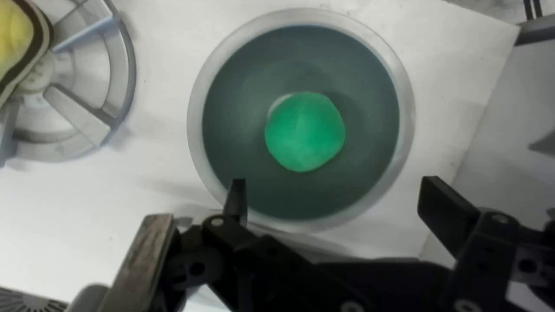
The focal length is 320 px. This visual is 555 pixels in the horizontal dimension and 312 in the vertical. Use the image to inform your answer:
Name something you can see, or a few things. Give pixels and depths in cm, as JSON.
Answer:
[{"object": "round grey sink", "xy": [236, 151], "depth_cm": 23.5}, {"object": "green plushie", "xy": [305, 131], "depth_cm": 19.9}]

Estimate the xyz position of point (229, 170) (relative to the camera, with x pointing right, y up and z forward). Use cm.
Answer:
(-3.6, -1.0, 23.4)

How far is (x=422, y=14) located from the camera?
224 mm

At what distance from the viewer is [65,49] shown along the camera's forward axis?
20.6 centimetres

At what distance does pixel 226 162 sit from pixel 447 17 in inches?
7.36

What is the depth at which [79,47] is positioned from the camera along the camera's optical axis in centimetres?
21.4

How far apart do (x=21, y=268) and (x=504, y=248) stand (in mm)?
320

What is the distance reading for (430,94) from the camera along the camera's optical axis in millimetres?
231

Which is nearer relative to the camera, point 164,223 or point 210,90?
point 164,223

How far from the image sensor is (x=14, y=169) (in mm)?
238

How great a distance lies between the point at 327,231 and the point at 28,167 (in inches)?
9.09

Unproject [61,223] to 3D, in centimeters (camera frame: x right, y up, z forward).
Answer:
(-16.8, -5.2, 24.7)

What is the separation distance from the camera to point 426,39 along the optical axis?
0.741 ft

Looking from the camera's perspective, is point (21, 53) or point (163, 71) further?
point (163, 71)

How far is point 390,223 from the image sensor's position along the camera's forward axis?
0.814 feet

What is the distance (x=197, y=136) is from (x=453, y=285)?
188 millimetres

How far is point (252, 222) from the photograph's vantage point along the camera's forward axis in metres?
0.24

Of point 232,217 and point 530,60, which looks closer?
point 232,217
